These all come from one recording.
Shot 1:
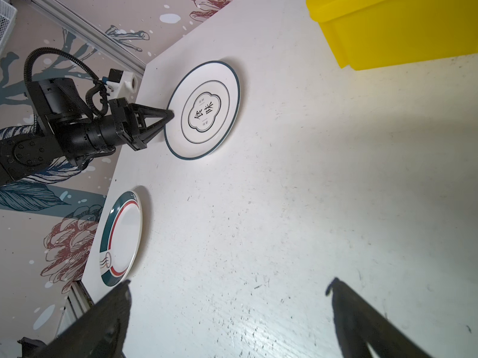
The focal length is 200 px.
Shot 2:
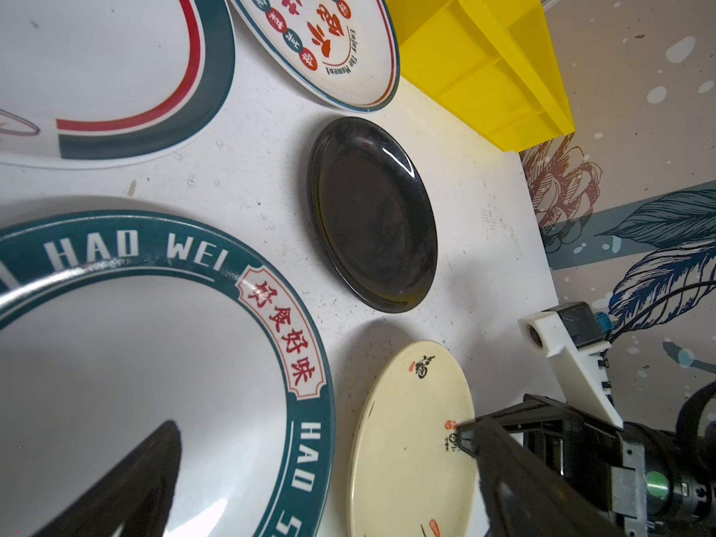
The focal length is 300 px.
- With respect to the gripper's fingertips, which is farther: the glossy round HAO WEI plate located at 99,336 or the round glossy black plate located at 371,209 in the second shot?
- the round glossy black plate
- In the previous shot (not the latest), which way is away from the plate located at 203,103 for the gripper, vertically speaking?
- down
